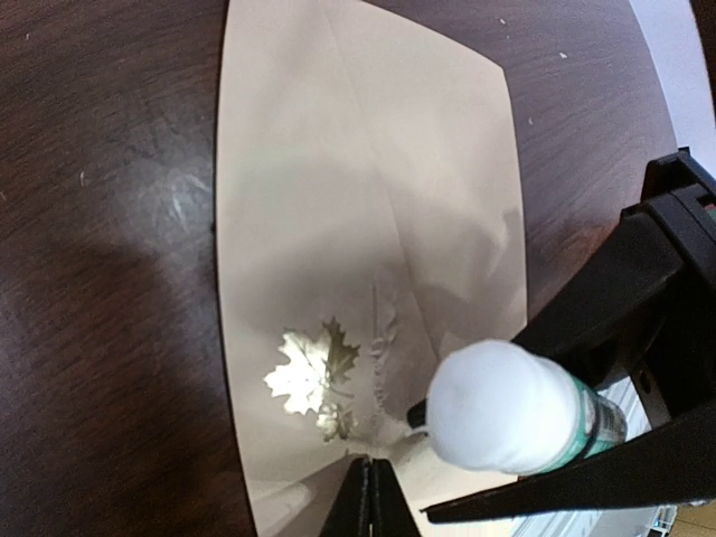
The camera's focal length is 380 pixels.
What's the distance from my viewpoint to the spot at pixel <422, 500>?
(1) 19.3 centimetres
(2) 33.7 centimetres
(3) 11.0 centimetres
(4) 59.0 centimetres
3
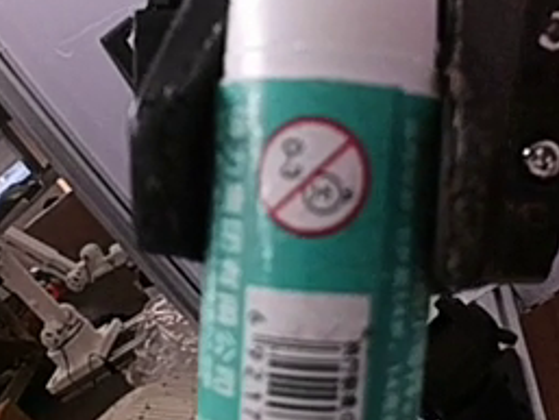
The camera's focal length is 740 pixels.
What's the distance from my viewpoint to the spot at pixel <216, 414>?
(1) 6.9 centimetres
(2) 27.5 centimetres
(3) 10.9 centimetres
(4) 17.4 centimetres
1
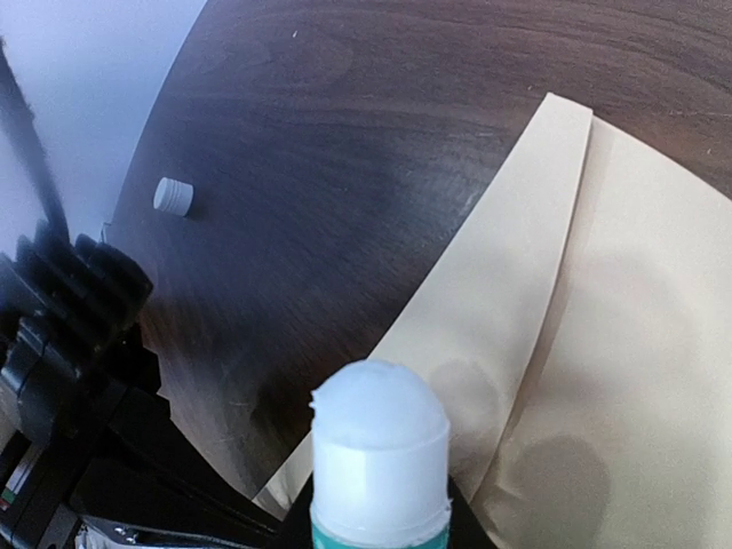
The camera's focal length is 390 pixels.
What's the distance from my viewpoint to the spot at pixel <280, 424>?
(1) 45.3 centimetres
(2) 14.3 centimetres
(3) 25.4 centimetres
2
